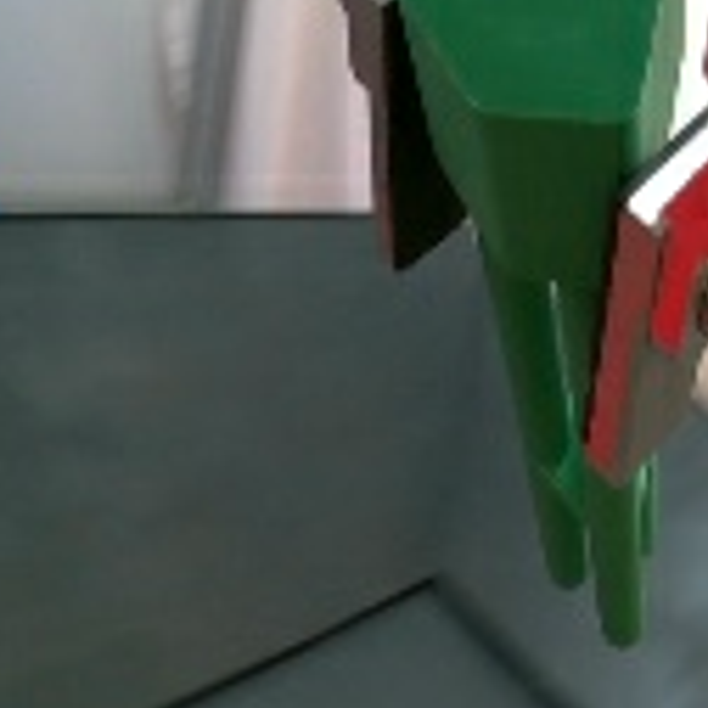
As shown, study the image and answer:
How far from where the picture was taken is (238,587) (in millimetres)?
527

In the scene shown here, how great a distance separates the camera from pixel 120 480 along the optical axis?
492 millimetres

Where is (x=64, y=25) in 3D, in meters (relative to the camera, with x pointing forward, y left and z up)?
(1.048, 0.312, 0.266)

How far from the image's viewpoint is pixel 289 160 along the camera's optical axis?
42.24 inches

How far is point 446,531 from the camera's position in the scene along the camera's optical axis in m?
0.66

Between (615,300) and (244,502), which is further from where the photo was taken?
(244,502)

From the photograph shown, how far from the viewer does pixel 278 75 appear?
41.83 inches

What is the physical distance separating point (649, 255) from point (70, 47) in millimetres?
1037

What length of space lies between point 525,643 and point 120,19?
76.3 cm

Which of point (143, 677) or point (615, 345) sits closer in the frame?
point (615, 345)

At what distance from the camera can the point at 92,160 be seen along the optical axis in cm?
110.8

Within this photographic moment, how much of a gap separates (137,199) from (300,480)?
2.196 feet

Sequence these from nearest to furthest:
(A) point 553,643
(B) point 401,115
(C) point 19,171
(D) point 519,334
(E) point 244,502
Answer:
1. (B) point 401,115
2. (D) point 519,334
3. (E) point 244,502
4. (A) point 553,643
5. (C) point 19,171

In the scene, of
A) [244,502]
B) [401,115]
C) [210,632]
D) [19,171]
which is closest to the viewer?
[401,115]

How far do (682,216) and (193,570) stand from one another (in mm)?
435

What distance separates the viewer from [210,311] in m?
0.56

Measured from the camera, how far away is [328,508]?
0.59 meters

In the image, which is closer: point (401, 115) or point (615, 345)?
point (615, 345)

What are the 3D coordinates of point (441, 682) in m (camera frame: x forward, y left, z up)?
(0.567, -0.057, -0.163)

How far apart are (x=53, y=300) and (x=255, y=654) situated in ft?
0.61

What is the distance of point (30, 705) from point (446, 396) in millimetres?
355

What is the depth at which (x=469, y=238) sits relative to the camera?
73.9 centimetres

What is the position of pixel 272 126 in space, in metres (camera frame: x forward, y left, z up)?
(1.076, 0.091, 0.196)
